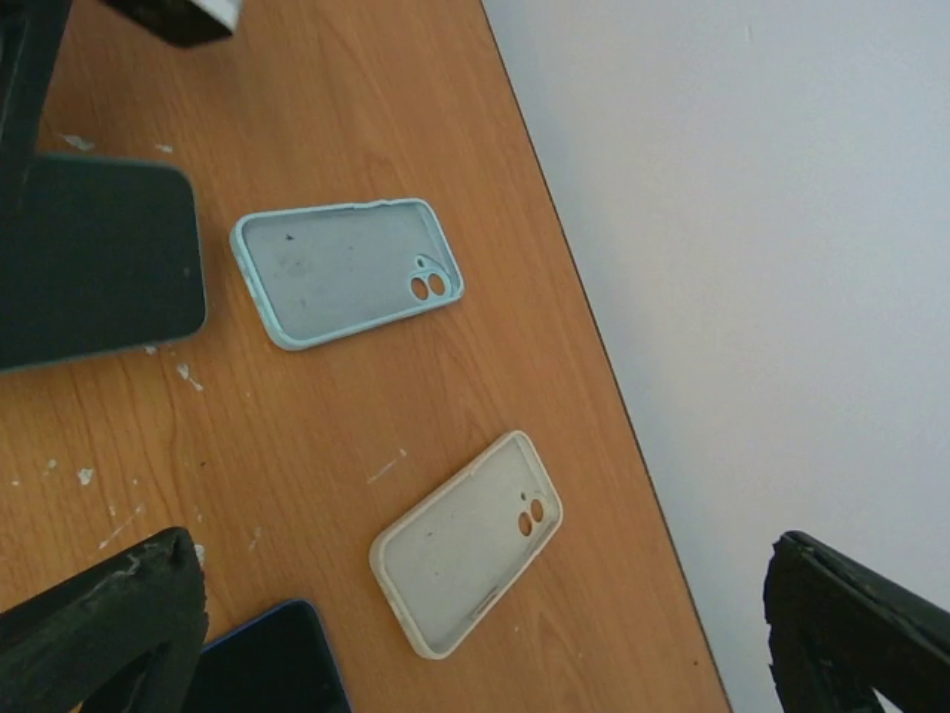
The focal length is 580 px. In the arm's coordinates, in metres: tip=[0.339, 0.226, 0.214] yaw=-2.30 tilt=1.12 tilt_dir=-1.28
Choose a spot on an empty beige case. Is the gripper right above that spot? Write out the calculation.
Empty beige case: at (468, 544)
Spot straight below the gripper: (106, 573)
Gap right in the picture: about 0.190 m
Gap up in the picture: about 0.021 m
Picture right, in the arm's axes = (cos(yaw), sin(yaw)) = (cos(-2.30), sin(-2.30)) = (-0.666, -0.746)
Picture up, in the arm's axes = (-sin(yaw), cos(yaw)) = (0.746, -0.666)
Move = gap right * picture right + gap up * picture up = 0.190 * (-0.666, -0.746) + 0.021 * (0.746, -0.666) = (-0.111, -0.156) m
Goal = tip + move = (0.339, 0.226) + (-0.111, -0.156) = (0.228, 0.070) m
Length of the move = sqrt((-0.111)^2 + (-0.156)^2) = 0.191 m
Lined up (within 0.02 m)? 0.191 >= 0.02, so no
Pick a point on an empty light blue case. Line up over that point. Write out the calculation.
Empty light blue case: at (345, 269)
Spot straight below the gripper: (106, 573)
Gap right in the picture: about 0.090 m
Gap up in the picture: about 0.171 m
Picture right, in the arm's axes = (cos(yaw), sin(yaw)) = (cos(-2.30), sin(-2.30)) = (-0.666, -0.746)
Picture up, in the arm's axes = (-sin(yaw), cos(yaw)) = (0.746, -0.666)
Move = gap right * picture right + gap up * picture up = 0.090 * (-0.666, -0.746) + 0.171 * (0.746, -0.666) = (0.068, -0.181) m
Goal = tip + move = (0.339, 0.226) + (0.068, -0.181) = (0.407, 0.045) m
Length of the move = sqrt(0.068^2 + (-0.181)^2) = 0.193 m
Already lined up (within 0.02 m)? 0.193 >= 0.02, so no
